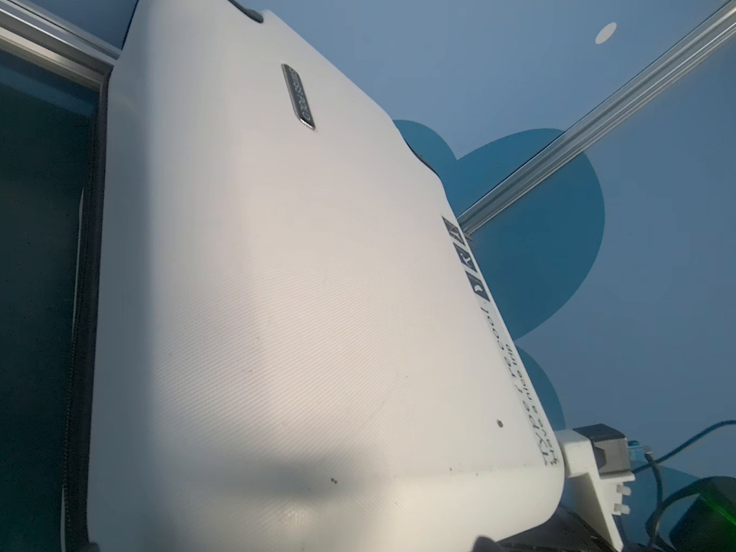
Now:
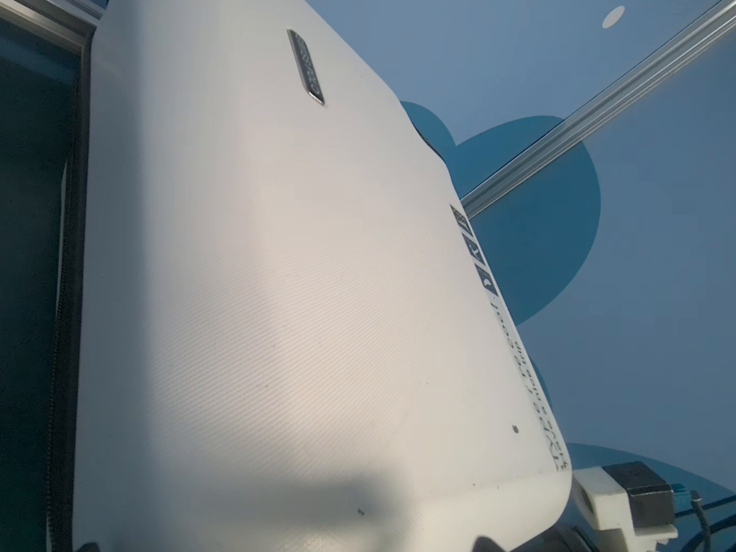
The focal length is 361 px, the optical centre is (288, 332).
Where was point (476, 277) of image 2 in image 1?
[466, 283]
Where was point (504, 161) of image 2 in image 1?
[506, 173]
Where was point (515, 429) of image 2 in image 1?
[499, 423]
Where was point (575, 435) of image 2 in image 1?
hidden
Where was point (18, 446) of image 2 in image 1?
[37, 444]
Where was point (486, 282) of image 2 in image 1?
[477, 288]
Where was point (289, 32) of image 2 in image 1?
[283, 66]
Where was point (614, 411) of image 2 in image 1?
[626, 421]
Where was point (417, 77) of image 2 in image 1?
[414, 97]
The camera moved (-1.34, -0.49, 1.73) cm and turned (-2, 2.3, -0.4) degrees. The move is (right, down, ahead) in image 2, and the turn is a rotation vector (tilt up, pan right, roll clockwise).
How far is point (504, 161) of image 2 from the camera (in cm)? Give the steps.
In image 1: (506, 173)
Lens distortion: small, but non-square pixels can throw off triangulation
Estimated depth ≈ 67.3 cm
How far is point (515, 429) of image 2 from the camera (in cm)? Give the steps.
In image 1: (499, 423)
Lens distortion: small, but non-square pixels can throw off triangulation
Estimated depth ≈ 18.9 cm
